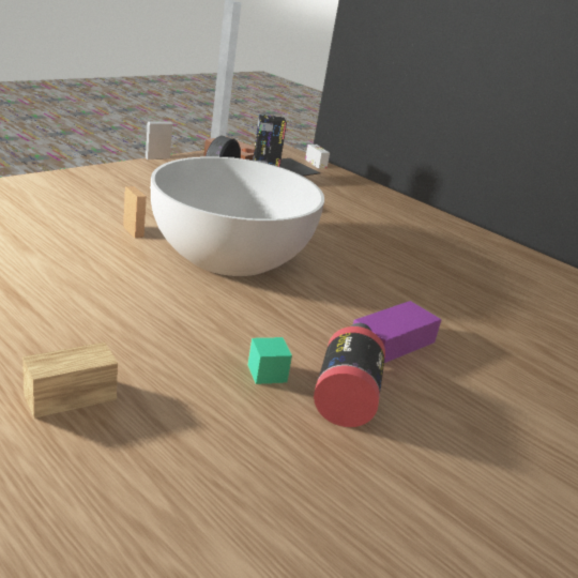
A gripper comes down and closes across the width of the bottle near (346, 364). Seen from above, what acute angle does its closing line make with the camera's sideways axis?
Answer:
Approx. 7°
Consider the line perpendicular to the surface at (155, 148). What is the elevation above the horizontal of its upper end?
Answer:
Approx. 0°
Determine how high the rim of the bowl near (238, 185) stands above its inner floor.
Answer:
Approx. 0.112 m
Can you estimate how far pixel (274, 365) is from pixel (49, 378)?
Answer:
Approx. 0.245 m
